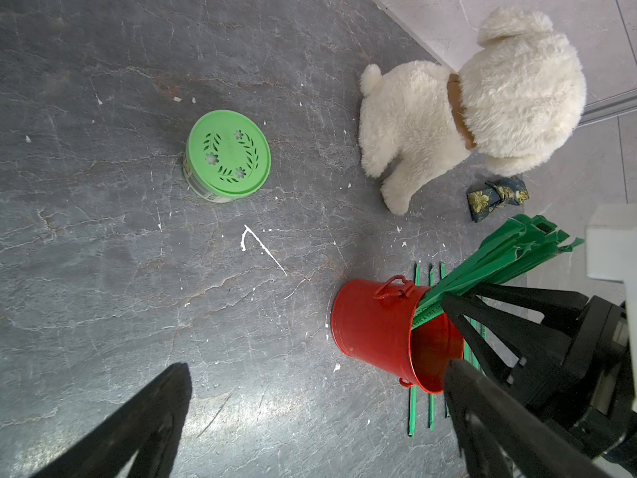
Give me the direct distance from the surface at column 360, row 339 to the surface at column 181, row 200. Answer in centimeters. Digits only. 21.8
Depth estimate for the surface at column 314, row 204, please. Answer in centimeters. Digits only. 32.2
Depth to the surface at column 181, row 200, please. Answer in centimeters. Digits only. 23.9
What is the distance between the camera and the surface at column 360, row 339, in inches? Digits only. 11.3
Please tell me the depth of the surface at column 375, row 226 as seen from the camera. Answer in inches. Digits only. 14.9
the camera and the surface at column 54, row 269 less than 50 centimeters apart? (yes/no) Yes.
